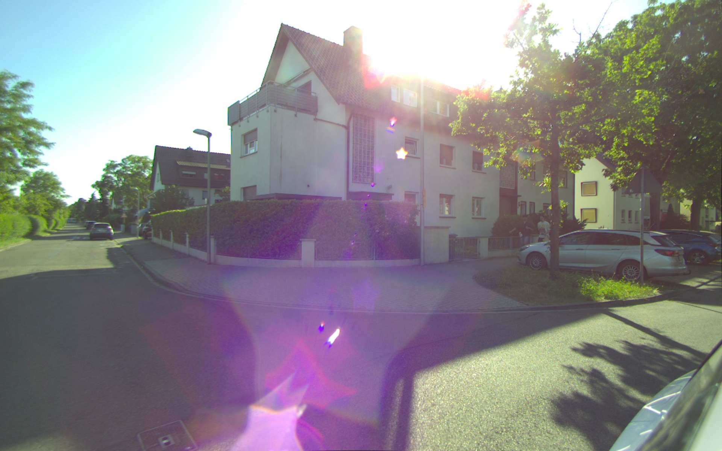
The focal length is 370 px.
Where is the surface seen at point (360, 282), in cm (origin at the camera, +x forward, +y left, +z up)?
(928, -12, -147)

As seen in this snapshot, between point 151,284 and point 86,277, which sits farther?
point 86,277

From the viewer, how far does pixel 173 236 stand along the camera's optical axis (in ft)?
67.6

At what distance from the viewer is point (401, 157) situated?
19125 millimetres

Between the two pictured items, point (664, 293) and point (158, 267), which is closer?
point (664, 293)

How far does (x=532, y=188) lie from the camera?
2777 cm

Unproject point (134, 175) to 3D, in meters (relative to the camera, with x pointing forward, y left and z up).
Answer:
(67.11, 39.82, 7.93)

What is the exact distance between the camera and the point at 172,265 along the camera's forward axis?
41.4ft

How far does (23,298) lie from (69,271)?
471cm

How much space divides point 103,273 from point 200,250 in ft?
13.8

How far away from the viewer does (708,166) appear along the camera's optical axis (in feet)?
72.4

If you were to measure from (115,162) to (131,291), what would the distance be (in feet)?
228

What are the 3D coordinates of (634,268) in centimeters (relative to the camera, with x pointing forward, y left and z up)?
(1059, -790, -130)

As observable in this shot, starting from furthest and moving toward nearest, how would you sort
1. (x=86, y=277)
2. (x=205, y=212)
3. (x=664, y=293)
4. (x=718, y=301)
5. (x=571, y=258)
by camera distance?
(x=205, y=212)
(x=571, y=258)
(x=86, y=277)
(x=664, y=293)
(x=718, y=301)

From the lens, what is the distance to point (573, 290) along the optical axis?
27.0ft

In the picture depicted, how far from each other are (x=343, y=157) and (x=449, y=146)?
25.6 feet

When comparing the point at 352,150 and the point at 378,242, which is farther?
the point at 352,150

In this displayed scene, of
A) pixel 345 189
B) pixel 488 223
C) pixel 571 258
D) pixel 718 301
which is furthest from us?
pixel 488 223

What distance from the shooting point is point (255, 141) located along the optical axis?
19041 mm

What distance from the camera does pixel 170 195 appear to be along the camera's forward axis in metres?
46.1

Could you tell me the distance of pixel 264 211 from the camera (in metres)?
12.0

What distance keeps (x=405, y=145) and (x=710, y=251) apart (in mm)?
13871

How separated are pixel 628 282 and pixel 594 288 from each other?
2.04 meters
